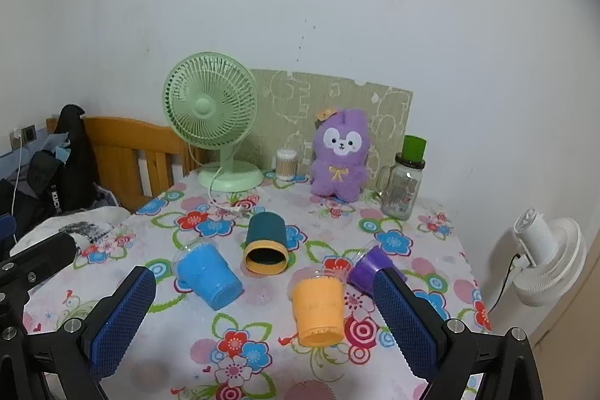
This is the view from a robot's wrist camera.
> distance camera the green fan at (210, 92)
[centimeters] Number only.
49.1
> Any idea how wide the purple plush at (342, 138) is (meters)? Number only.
0.123
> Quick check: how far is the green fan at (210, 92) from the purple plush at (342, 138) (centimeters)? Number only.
31.6
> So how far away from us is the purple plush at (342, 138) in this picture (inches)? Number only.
23.1
